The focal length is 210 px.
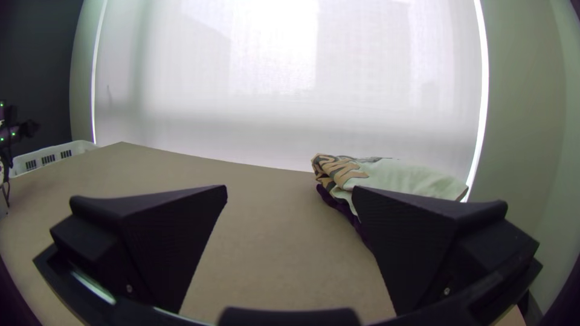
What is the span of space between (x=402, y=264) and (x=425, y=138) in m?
0.642

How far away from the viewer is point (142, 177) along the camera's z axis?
17.02 inches

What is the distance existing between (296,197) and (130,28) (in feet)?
3.443

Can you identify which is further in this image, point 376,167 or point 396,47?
point 396,47

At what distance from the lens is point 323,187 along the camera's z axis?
41.7 centimetres

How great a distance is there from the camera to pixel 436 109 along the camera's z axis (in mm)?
542

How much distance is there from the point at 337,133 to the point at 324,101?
4.08 inches

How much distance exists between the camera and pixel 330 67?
58.0 cm

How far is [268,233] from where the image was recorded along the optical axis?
0.981ft

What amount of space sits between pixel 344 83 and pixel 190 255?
591mm

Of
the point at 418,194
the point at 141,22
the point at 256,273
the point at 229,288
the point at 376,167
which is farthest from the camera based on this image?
the point at 141,22

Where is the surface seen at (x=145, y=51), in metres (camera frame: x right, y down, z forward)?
(-0.621, -0.374, 0.674)

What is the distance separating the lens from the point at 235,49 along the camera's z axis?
0.615 meters

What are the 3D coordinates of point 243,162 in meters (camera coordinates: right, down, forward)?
(-0.156, 0.081, 0.681)

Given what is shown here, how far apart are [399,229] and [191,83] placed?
0.754 m

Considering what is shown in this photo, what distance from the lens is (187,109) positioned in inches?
26.98

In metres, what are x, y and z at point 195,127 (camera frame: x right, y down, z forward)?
(-0.342, -0.039, 0.692)

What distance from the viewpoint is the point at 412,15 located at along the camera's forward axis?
0.492 meters

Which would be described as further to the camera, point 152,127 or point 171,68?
point 152,127

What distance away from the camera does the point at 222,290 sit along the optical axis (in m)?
0.179

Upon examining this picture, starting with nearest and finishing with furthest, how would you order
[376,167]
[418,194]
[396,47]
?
[418,194]
[376,167]
[396,47]

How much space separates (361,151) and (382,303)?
0.488 metres

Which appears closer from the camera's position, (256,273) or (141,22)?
(256,273)
